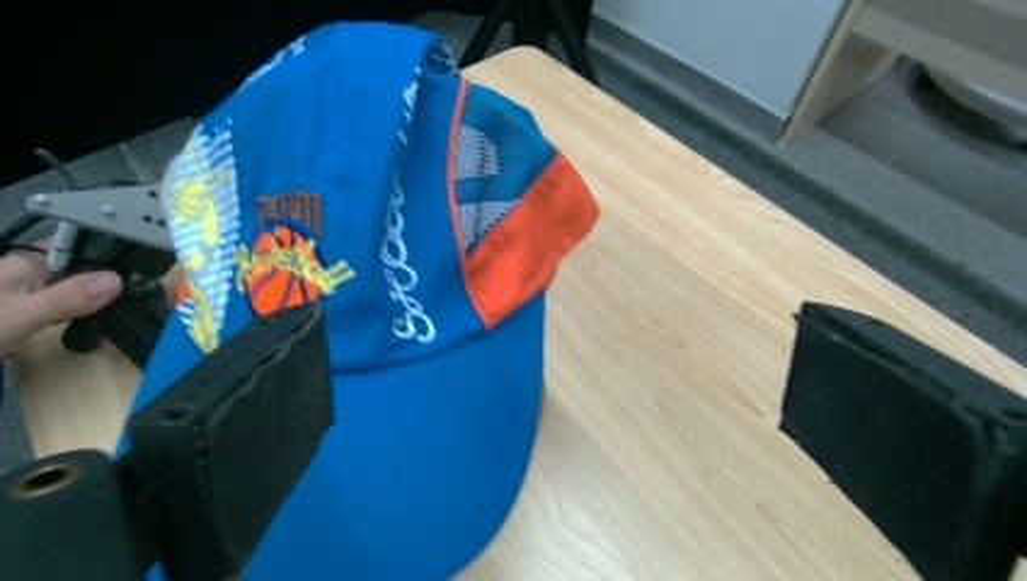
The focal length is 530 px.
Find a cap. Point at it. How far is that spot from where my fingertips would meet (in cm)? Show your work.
Where the fingertips would meet: at (554, 320), depth ≈ 11.2 cm
Cap: at (376, 194), depth ≈ 16.3 cm
Ahead = object depth - fingertip depth = 16.3 - 11.2 = 5.1 cm
Right of the fingertips ≈ -5.1 cm
Down from the fingertips ≈ -3.6 cm
Straight-line distance = sqrt(ahead^2 + right^2 + down^2) = sqrt(5.1^2 + (-5.1)^2 + (-3.6)^2) = 8.1 cm
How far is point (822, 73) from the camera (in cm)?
130.9
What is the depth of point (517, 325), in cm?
19.4
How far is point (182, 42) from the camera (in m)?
1.285
